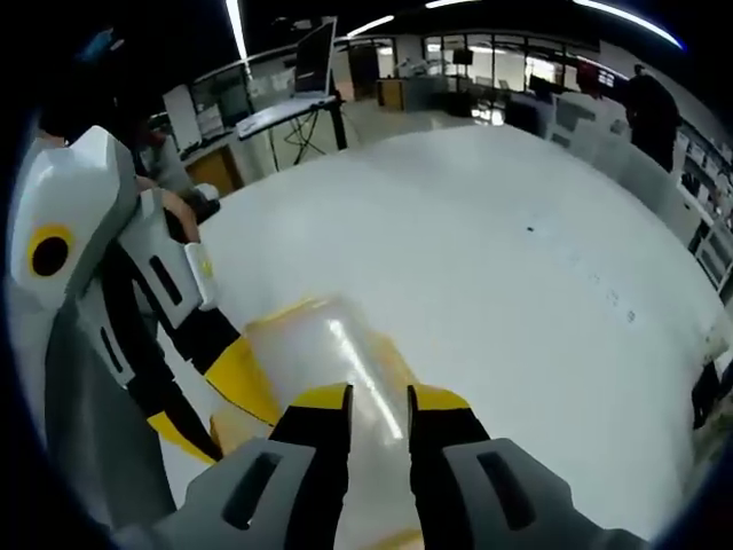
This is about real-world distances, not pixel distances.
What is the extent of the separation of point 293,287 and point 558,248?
14.60 inches

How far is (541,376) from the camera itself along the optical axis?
17.9cm

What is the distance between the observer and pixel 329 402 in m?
0.086

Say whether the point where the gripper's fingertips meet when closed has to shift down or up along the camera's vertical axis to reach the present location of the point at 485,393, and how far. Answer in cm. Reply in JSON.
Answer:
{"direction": "down", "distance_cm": 4.5}

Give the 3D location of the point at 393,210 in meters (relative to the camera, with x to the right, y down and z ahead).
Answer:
(0.027, -0.107, 0.367)

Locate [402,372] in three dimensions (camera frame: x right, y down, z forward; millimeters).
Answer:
(23, 84, 205)

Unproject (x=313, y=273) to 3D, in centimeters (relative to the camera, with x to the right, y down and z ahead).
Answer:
(-7.8, -0.7, 29.5)

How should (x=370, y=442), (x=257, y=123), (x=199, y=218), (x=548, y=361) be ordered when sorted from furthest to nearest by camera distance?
(x=257, y=123)
(x=199, y=218)
(x=548, y=361)
(x=370, y=442)

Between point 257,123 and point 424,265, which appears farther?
point 257,123

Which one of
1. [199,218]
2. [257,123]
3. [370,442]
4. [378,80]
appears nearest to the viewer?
[370,442]

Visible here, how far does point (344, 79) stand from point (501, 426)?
227.29 inches

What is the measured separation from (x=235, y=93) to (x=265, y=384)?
579.8 cm

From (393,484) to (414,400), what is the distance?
0.124 m

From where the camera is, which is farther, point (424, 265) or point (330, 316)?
point (424, 265)

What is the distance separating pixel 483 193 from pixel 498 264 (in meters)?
0.178

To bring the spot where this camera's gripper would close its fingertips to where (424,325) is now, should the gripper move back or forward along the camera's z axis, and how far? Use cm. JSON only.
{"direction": "forward", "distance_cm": 10.6}

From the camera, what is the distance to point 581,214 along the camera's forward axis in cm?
33.1

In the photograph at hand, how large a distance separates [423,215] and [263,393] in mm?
318

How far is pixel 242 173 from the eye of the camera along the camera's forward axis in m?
1.702

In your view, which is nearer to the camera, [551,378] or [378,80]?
[551,378]

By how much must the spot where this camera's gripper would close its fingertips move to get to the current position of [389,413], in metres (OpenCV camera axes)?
(0.000, 0.057, 0.054)

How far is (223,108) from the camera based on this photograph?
320.6 centimetres

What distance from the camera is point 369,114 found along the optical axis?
3.874m

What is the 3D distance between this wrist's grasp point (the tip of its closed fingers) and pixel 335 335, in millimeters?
121

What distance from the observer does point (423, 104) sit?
3765 millimetres

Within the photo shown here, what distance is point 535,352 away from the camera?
196 mm

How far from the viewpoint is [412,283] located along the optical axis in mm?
269
